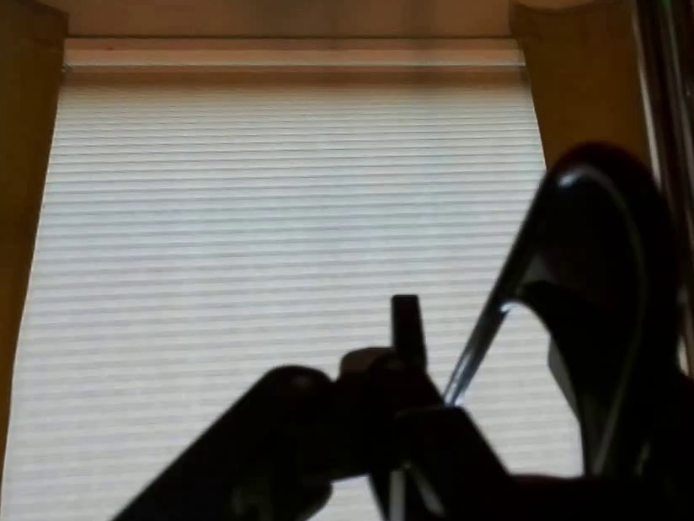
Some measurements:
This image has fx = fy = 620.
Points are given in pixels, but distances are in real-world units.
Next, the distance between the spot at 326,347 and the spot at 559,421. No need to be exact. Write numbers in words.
forty-two centimetres
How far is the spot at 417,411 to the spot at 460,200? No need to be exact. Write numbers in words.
one hundred five centimetres
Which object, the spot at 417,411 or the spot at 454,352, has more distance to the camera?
the spot at 454,352
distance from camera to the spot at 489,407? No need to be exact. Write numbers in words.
one hundred four centimetres
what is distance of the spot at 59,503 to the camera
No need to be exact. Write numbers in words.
ninety-six centimetres
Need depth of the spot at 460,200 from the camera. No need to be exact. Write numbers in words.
one hundred twelve centimetres
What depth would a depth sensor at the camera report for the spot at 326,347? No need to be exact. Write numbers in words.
one hundred four centimetres
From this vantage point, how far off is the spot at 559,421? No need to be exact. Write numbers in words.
one hundred four centimetres
